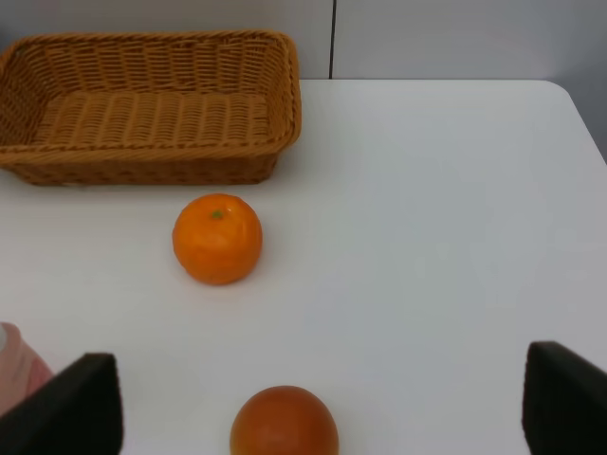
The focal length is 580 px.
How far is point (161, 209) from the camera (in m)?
0.515
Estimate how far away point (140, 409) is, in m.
0.392
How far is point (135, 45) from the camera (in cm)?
59.4
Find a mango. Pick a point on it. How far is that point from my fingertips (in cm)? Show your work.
Where the fingertips would meet: at (317, 372), depth ~ 12.0 cm
Mango: at (285, 423), depth ~ 32.6 cm
Ahead = object depth - fingertip depth = 32.6 - 12.0 = 20.6 cm
Right of the fingertips ~ -1.4 cm
Down from the fingertips ~ 7.9 cm
Distance = sqrt(ahead**2 + right**2 + down**2) = sqrt(20.6**2 + (-1.4)**2 + 7.9**2) = 22.1 cm
